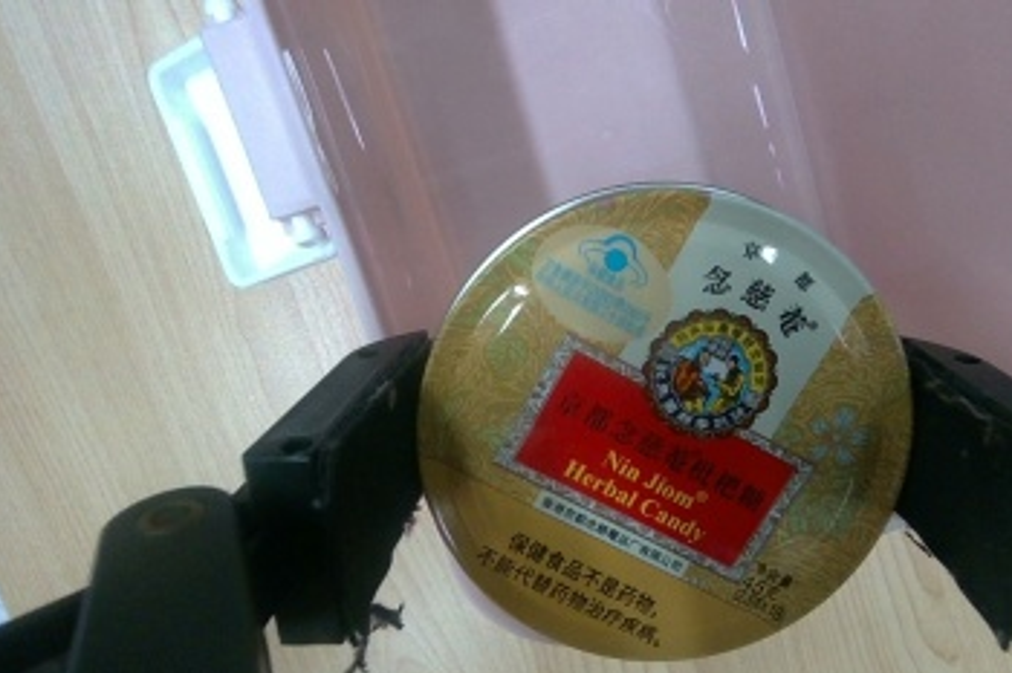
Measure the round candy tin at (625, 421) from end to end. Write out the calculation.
Actual span ≈ 6.5 cm
Endpoints: (420, 421), (909, 421)
Span in the image = 909 − 420 = 489 px
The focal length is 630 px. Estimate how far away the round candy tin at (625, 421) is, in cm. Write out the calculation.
Depth = focal length × actual span / span in the image = 630 × 6.5 / 489 = 8.4 cm
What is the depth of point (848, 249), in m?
0.240
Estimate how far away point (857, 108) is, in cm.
21.2
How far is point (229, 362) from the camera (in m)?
0.228
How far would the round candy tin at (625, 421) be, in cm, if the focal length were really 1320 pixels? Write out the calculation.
Depth = focal length × actual span / span in the image = 1320 × 6.5 / 489 = 17.5 cm
